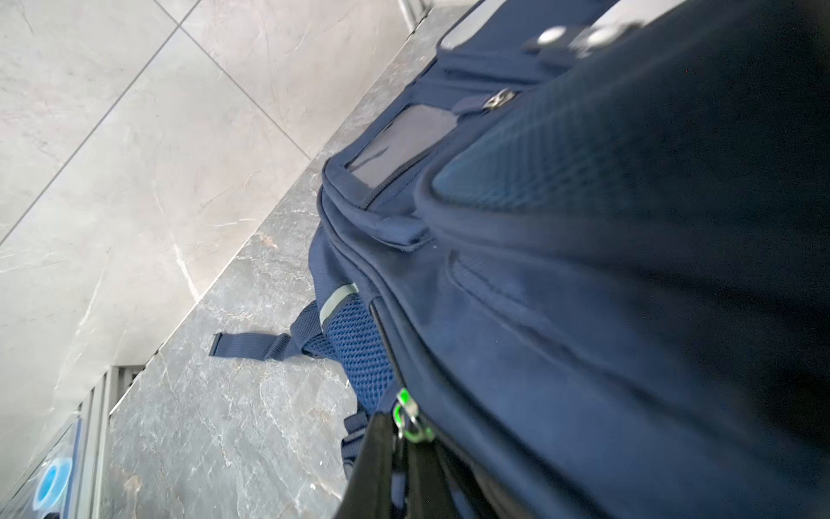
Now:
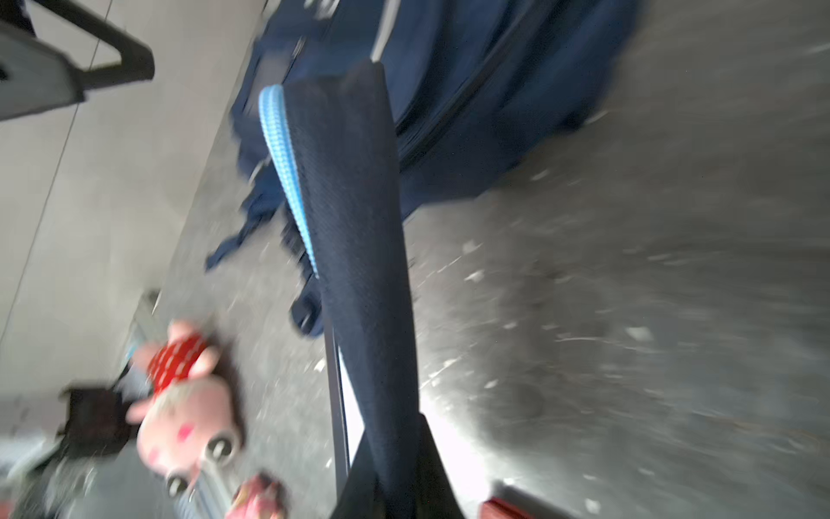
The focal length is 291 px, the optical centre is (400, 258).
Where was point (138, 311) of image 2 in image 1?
[93, 392]
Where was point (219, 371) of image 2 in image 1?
out of view
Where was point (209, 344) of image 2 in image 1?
out of view
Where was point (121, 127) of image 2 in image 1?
[157, 155]
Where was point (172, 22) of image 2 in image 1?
[273, 42]
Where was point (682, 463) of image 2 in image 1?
out of view
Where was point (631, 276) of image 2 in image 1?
out of view
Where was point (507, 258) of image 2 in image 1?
out of view
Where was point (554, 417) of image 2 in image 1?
out of view
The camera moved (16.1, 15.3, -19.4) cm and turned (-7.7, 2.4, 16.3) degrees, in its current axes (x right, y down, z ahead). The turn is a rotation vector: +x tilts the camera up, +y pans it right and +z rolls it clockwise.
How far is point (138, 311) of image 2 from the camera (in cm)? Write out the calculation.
In image 1: (93, 392)
Lens distortion: small, but non-square pixels can throw off triangulation
Depth by eye ≈ 65.4 cm
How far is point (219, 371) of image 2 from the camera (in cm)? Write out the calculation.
In image 1: out of view, so can't triangulate
Depth by eye ≈ 43.5 cm
